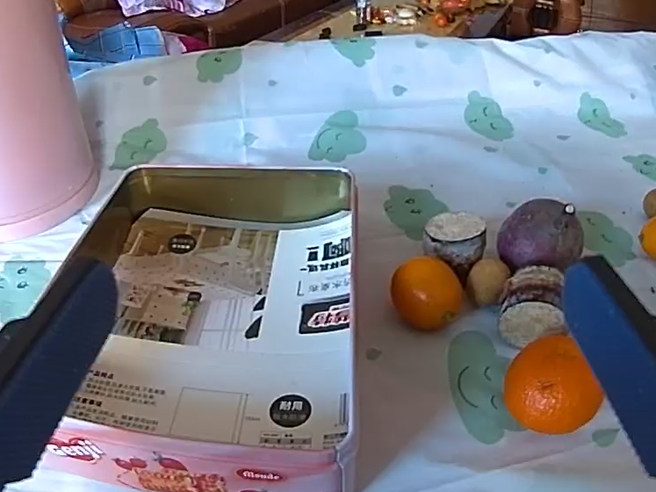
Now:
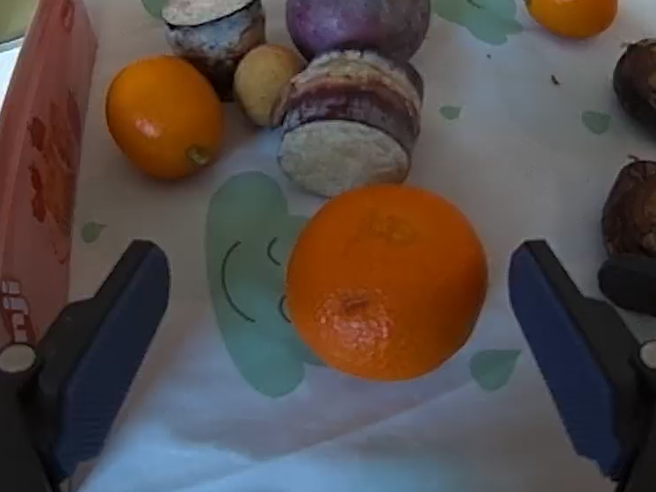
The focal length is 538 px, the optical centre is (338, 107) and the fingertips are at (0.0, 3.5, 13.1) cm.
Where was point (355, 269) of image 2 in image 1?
[548, 369]
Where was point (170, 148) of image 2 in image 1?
[435, 311]
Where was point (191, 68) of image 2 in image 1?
[446, 266]
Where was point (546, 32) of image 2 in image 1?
[650, 259]
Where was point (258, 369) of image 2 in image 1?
[478, 430]
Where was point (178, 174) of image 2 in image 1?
[434, 326]
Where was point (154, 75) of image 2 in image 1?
[428, 267]
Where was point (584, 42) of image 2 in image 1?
out of view
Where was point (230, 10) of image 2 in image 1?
[471, 235]
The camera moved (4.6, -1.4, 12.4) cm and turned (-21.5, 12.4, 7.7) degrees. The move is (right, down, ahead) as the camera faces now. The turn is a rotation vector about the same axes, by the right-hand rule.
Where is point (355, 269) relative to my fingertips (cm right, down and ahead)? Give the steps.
Match in image 1: (548, 369)
Lens distortion: too large to triangulate
Estimated depth: about 10.6 cm
Right of the camera = (x - centre x) * depth / focal length = (355 - 338) * 10.6 / 538 = 0.3 cm
Down from the camera = (y - centre y) * depth / focal length = (269 - 107) * 10.6 / 538 = 3.2 cm
From the fingertips = (right, down, depth) - fingertips = (0.3, 3.2, 10.6) - (0.0, 3.5, 13.1) = (0.3, -0.3, -2.5) cm
Would the fingertips close on that exact spot? yes
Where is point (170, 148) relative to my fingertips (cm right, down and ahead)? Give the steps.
Match in image 1: (435, 311)
Lens distortion: too large to triangulate
Estimated depth: about 15.1 cm
Right of the camera: about -4.9 cm
Down from the camera: about 1.2 cm
From the fingertips = (right, down, depth) - fingertips = (-4.9, 1.2, 15.1) - (0.0, 3.5, 13.1) = (-4.9, -2.3, 2.0) cm
Would the fingertips close on that exact spot? no
